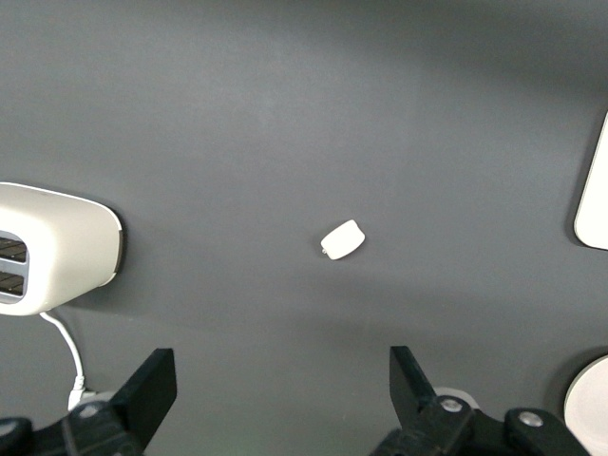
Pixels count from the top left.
- the spot at pixel (529, 91) depth (from camera): 0.522 m
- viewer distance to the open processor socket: not in this picture
- round cream plate in frame: yes
- sensor-to-spot at pixel (169, 286) distance: 0.593 m
